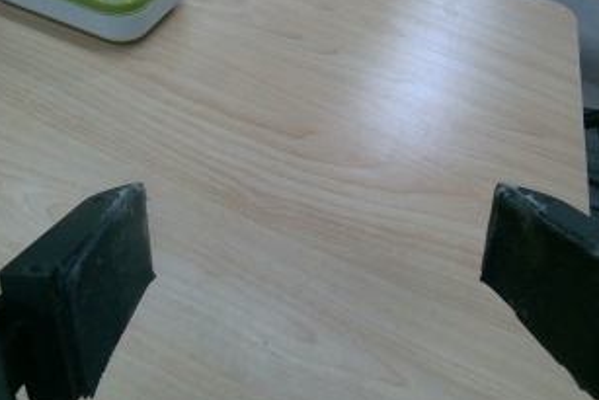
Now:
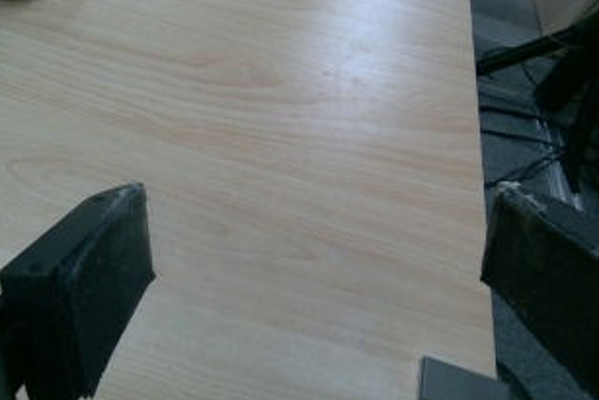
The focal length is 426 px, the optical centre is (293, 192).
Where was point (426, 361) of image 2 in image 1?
out of view
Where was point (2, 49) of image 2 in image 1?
[104, 98]
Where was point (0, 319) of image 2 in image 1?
on the gripper
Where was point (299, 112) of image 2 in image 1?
[396, 202]
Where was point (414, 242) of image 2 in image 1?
[516, 380]
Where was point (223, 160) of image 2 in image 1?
[313, 252]
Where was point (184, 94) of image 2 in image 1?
[277, 168]
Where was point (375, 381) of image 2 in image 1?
out of view
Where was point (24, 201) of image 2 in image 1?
hidden
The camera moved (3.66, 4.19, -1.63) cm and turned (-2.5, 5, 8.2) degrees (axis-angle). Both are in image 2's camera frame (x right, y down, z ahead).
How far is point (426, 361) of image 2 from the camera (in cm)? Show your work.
In image 1: out of view, so can't triangulate
Depth: about 20.5 cm
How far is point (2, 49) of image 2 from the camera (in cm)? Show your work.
In image 1: (104, 98)
Lens distortion: small
With the camera's turn undone = (104, 98) rotated by (2.5, -5, -8.2) degrees = (42, 106)
Shift in y = 106 - 49 = 57 px
Pixels from centre = 106 - 192 = -86 px
Depth = (focal length * move down - pixels from centre * move ahead) / shift = (426 * 4.19 - (-86) * (-1.63)) / 57 = (1784.94 - 140.18) / 57 = 1644.76 / 57 = 28.9 cm
